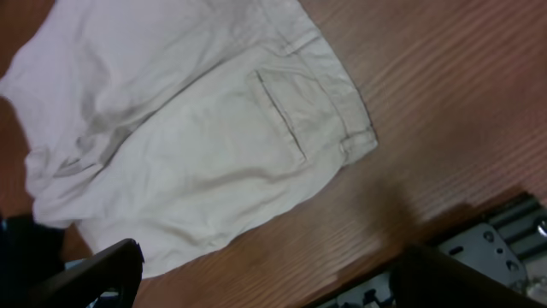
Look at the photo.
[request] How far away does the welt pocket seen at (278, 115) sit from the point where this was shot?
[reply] Looks like 377 millimetres.
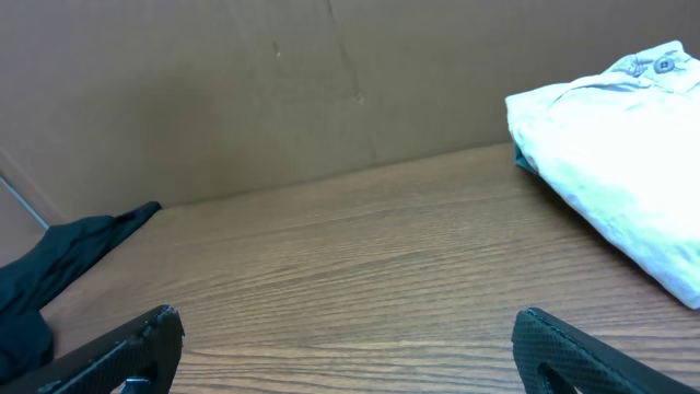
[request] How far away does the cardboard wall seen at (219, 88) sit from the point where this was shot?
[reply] Looks like 605 millimetres.
